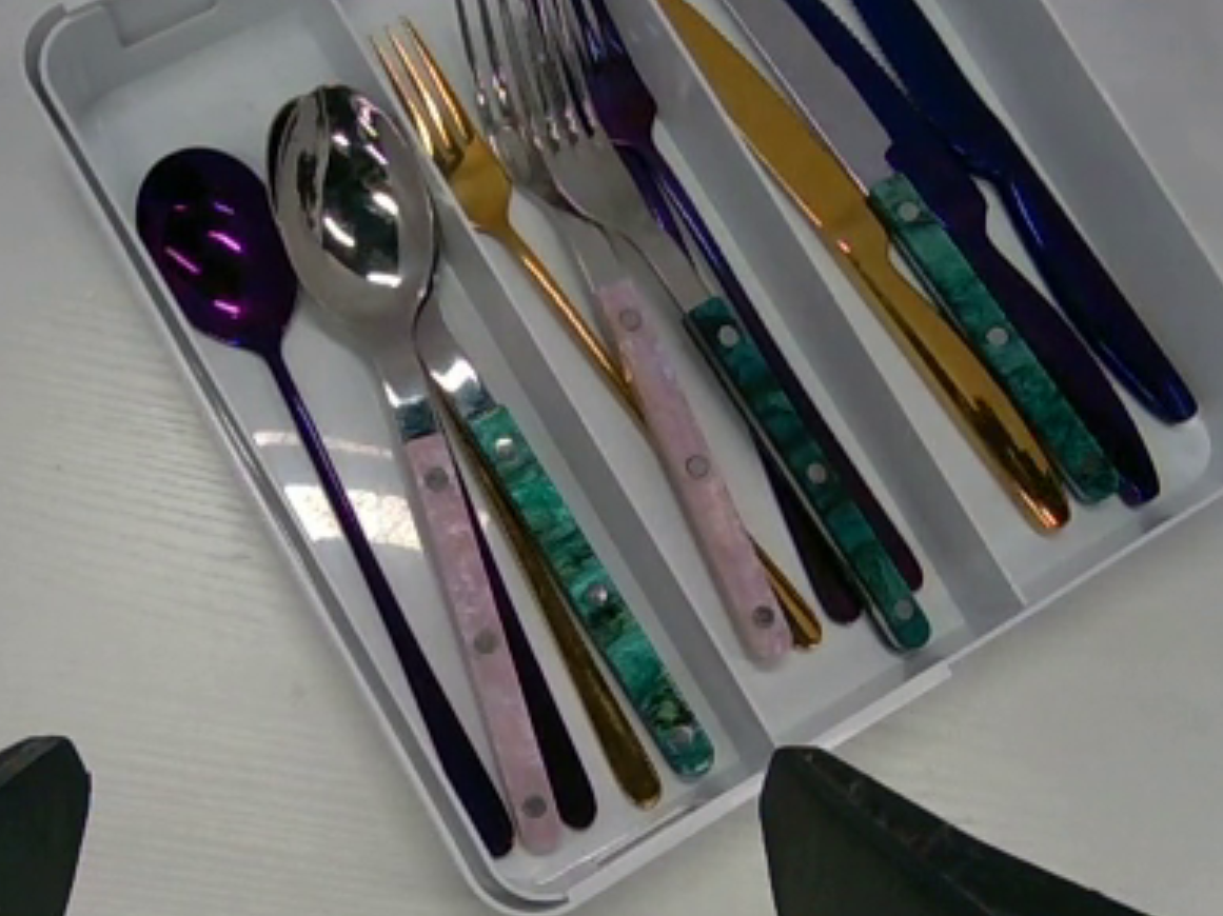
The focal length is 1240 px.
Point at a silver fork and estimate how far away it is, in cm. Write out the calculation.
Position in the image: (504, 105)
Edges: (474, 5), (762, 661)
Span in pixels = sqrt((762 - 474)^2 + (661 - 5)^2) = 716 px
Actual span ≈ 21.1 cm
Distance = focal length * actual span / span in pixels = 1240 * 21.1 / 716 = 36.5 cm
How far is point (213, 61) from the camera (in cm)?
35.8
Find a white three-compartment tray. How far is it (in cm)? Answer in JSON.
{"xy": [181, 55], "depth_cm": 35.6}
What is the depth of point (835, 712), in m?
0.35
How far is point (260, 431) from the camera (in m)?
0.34
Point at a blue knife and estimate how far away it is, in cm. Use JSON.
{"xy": [918, 153], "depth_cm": 37.5}
